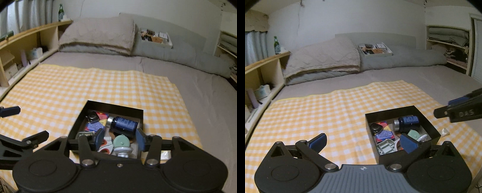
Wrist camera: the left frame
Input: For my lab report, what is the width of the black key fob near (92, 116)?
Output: 3.7 centimeters.
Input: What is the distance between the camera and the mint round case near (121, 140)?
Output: 31.3 centimeters.
